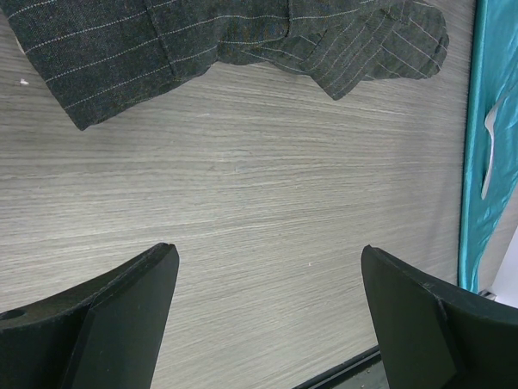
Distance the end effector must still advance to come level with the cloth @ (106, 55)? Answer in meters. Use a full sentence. Ignoring sideways offset, the cloth @ (106, 55) is ahead of the fingertips along the tool axis by 0.055 meters.
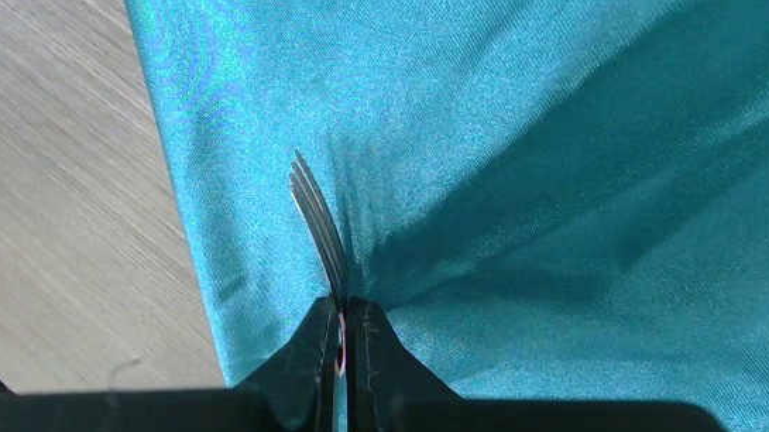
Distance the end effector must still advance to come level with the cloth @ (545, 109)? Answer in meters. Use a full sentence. Ignoring sideways offset, the cloth @ (545, 109) is ahead of the fingertips along the tool axis by 0.006 meters.
